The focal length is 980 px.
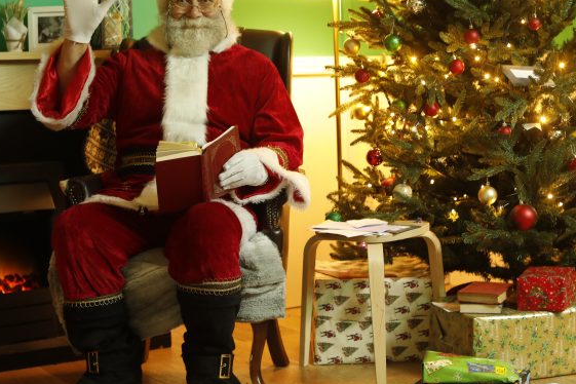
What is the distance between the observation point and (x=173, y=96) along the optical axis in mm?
2851

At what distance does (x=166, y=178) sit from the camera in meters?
2.45

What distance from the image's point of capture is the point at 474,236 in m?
2.92

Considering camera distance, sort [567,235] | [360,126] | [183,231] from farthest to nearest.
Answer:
[360,126], [567,235], [183,231]

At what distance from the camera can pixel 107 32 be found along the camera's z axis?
3.30 meters

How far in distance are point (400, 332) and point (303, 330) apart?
11.9 inches

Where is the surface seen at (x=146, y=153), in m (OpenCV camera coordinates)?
(-0.41, -0.11, 2.85)

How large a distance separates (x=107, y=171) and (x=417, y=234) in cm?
94

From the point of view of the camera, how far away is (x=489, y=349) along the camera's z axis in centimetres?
279

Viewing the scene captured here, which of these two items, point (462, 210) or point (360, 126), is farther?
point (360, 126)

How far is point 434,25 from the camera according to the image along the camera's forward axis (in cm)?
316

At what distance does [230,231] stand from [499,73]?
1.06 metres

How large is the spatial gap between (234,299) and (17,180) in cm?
111

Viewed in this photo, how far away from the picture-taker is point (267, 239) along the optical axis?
268cm

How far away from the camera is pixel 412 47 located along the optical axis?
3.18 meters

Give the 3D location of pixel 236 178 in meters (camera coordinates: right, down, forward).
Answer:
(-0.13, -0.04, 2.58)

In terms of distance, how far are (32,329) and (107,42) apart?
3.23 ft

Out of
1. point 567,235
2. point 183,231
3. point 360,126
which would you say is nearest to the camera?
point 183,231

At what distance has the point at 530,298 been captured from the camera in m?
2.85

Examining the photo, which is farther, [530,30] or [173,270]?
[530,30]

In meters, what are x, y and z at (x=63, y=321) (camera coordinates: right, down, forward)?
(-0.59, 0.34, 2.60)

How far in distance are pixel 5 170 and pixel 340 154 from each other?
1210 millimetres

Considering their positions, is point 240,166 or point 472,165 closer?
point 240,166
